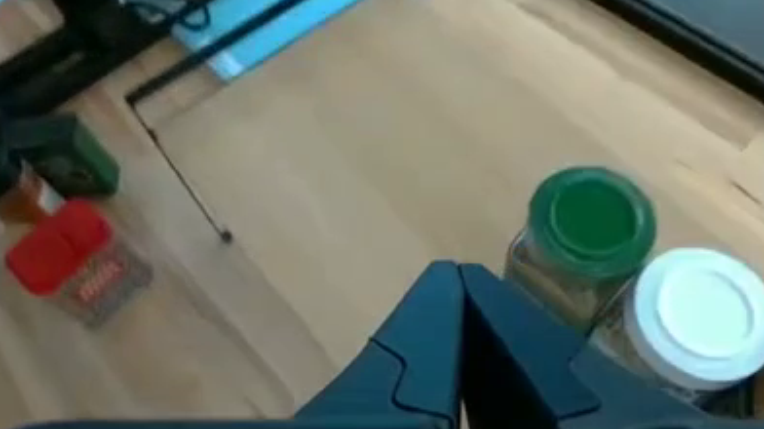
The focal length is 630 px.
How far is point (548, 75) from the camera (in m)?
0.579
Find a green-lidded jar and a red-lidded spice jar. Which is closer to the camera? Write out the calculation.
Green-lidded jar: at (579, 248), depth ≈ 21.9 cm
Red-lidded spice jar: at (73, 264), depth ≈ 42.5 cm
Comparison: 21.9 < 42.5
Closer to the camera: green-lidded jar
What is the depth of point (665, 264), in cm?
21.5
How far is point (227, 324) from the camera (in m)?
0.478
